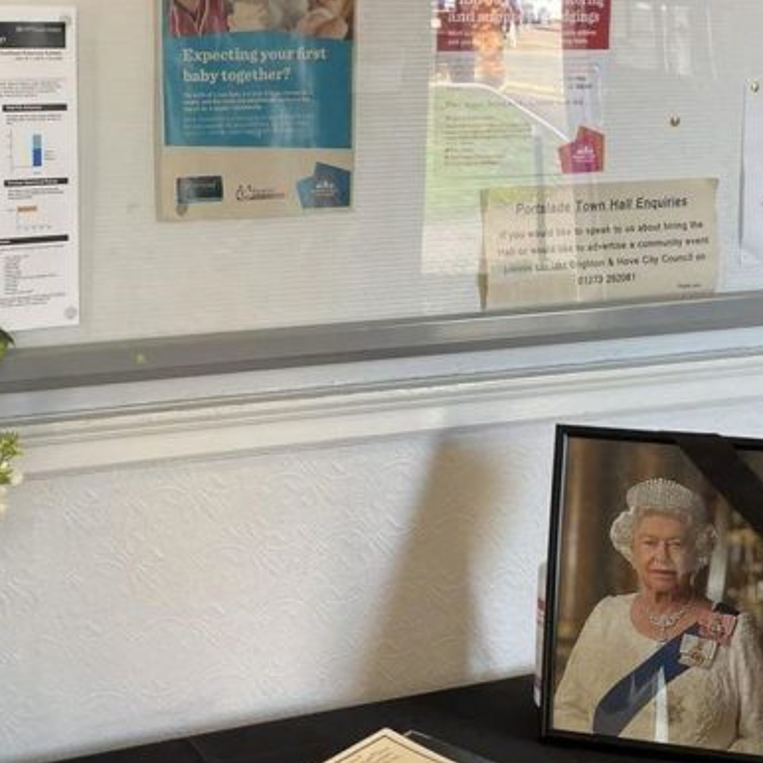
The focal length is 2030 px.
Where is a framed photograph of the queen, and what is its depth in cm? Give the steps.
Location: (671, 592)
Endpoints: (671, 431), (671, 754)
Size in the image = 754 − 431 = 323 px
True size ≈ 25.4 cm
Distance from the camera = focal length × true size ÷ size in the image = 2030 × 25.4 ÷ 323 = 159.6 cm
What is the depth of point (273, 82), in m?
1.59
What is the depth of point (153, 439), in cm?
161.2
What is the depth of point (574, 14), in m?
1.69
